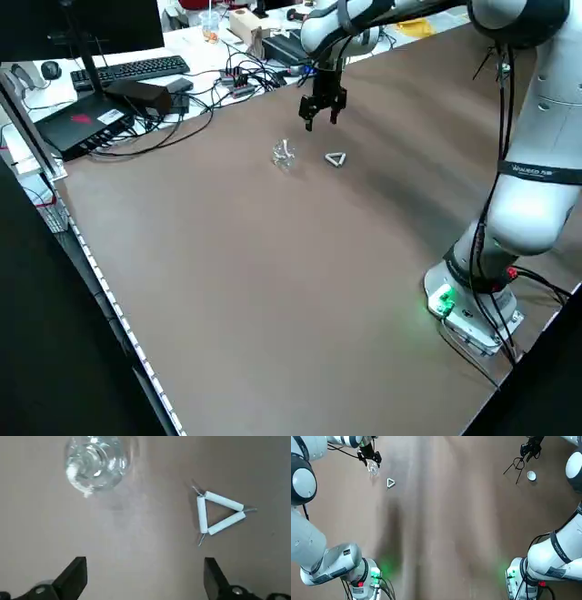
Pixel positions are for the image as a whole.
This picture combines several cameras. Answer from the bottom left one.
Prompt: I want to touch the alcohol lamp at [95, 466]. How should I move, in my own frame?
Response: Left by 6.2 cm, up by 7.4 cm and forward by 7.6 cm.

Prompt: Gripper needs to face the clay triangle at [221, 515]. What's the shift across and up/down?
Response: Right by 9.9 cm and up by 0.5 cm.

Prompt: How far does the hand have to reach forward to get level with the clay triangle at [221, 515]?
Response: About 13.9 cm.

